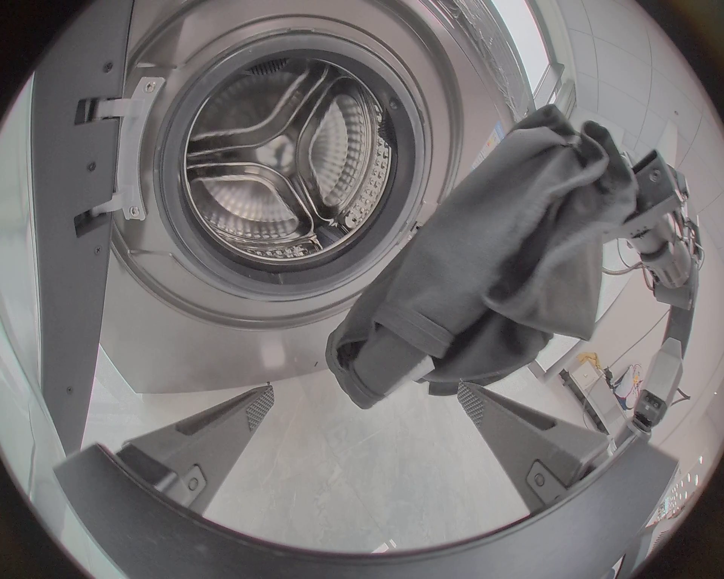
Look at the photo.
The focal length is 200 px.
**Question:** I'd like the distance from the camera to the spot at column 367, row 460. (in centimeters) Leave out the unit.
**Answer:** 39

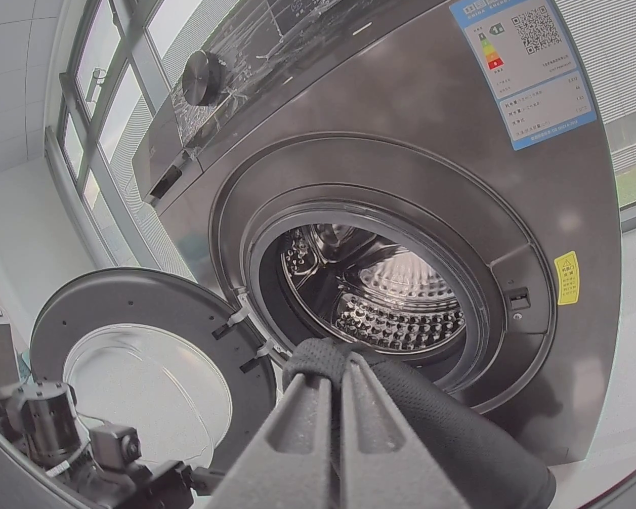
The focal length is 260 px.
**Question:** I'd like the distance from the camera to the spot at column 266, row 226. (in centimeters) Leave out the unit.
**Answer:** 31

